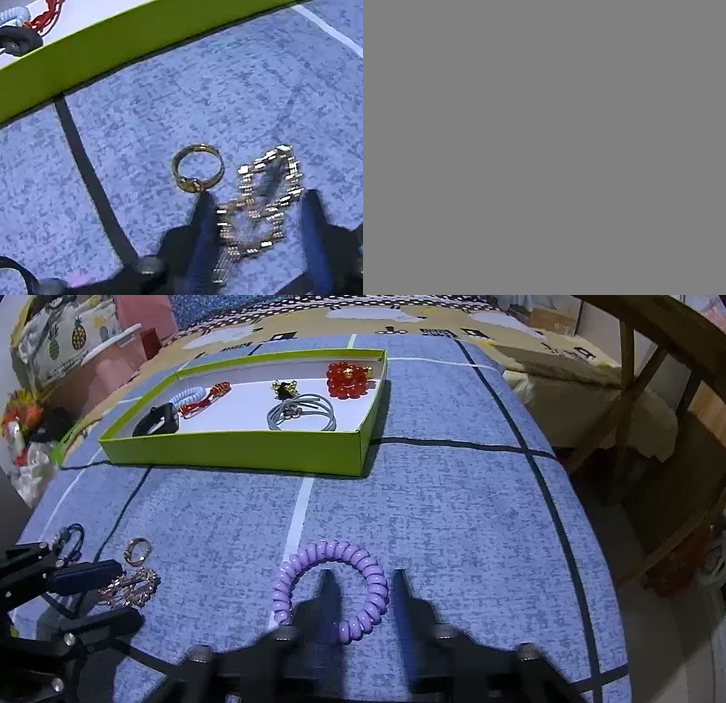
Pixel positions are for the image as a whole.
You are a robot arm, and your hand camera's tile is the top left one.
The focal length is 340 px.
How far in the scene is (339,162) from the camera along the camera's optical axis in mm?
129

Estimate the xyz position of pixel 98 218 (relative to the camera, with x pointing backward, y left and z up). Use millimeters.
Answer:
(-135, 35, -30)

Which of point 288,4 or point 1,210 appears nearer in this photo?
point 1,210

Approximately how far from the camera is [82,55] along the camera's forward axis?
0.170 meters

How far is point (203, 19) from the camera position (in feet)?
0.594

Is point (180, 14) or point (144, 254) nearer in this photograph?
point (144, 254)

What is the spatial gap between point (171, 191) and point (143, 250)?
0.027 meters

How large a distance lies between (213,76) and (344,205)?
0.300ft

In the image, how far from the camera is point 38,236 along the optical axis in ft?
0.445

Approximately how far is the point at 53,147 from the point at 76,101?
3.0cm

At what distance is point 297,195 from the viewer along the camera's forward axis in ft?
0.406

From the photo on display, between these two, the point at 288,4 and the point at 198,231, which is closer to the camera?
the point at 198,231

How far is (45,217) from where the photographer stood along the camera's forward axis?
0.140 meters

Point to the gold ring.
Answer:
[197,167]

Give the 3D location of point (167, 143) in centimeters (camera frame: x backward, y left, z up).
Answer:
(-15.1, 0.6, 0.2)

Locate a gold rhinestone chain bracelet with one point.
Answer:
(261, 203)

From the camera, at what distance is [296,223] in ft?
0.389

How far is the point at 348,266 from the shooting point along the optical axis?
7.4 centimetres

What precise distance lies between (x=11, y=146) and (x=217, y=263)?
125 mm
